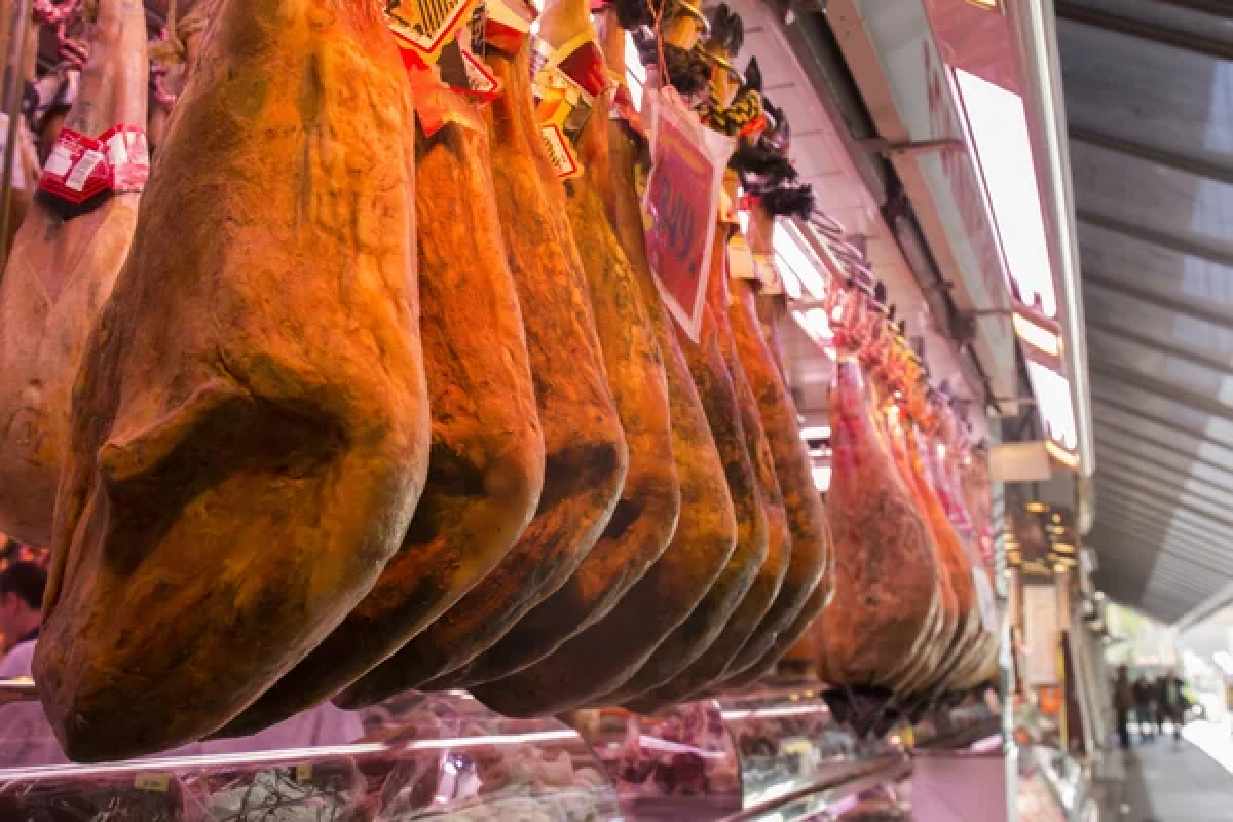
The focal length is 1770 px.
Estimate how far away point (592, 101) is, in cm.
203.0
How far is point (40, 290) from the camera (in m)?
1.826
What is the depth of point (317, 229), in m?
1.513
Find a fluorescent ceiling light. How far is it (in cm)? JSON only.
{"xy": [1012, 185], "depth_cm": 307.2}
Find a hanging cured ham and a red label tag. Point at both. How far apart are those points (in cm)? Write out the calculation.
Hanging cured ham: pixel (461, 430), depth ≈ 159.0 cm
Red label tag: pixel (681, 214), depth ≈ 211.8 cm
Difference in the image plane ≈ 33.3 cm
Depth difference = 211.8 - 159.0 = 52.8 cm
Straight-line distance = sqrt(difference in the image plane^2 + depth difference^2) = sqrt(33.3^2 + 52.8^2) = 62.4 cm
